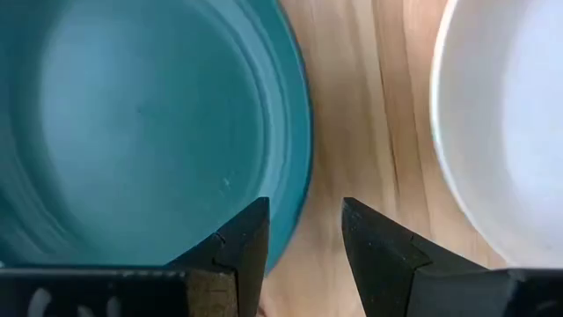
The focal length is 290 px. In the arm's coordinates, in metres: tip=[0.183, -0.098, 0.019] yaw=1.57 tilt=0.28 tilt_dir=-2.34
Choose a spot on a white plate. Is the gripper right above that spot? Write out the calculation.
White plate: pixel (497, 71)
Going straight down, the gripper lands at: (318, 185)
Gap right in the picture ≈ 0.078 m
Gap up in the picture ≈ 0.055 m
Picture right, in the arm's axes = (cos(yaw), sin(yaw)) = (cos(1.57), sin(1.57)) = (0.001, 1.000)
Picture up, in the arm's axes = (-sin(yaw), cos(yaw)) = (-1.000, 0.001)
Move = gap right * picture right + gap up * picture up = 0.078 * (0.001, 1.000) + 0.055 * (-1.000, 0.001) = (-0.055, 0.078) m
Target = tip + move = (0.183, -0.098) + (-0.055, 0.078) = (0.128, -0.020) m
Length of the move = sqrt((-0.055)^2 + 0.078^2) = 0.095 m
Lined up (within 0.02 m)? 0.095 >= 0.02, so no
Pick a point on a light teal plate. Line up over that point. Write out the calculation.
Light teal plate: pixel (155, 109)
Going straight down, the gripper lands at: (318, 185)
Gap right in the picture ≈ -0.089 m
Gap up in the picture ≈ 0.041 m
Picture right, in the arm's axes = (cos(yaw), sin(yaw)) = (cos(1.57), sin(1.57)) = (0.001, 1.000)
Picture up, in the arm's axes = (-sin(yaw), cos(yaw)) = (-1.000, 0.001)
Move = gap right * picture right + gap up * picture up = -0.089 * (0.001, 1.000) + 0.041 * (-1.000, 0.001) = (-0.041, -0.089) m
Target = tip + move = (0.183, -0.098) + (-0.041, -0.089) = (0.142, -0.187) m
Length of the move = sqrt((-0.041)^2 + (-0.089)^2) = 0.098 m
Lined up already (within 0.02 m)? 0.098 >= 0.02, so no
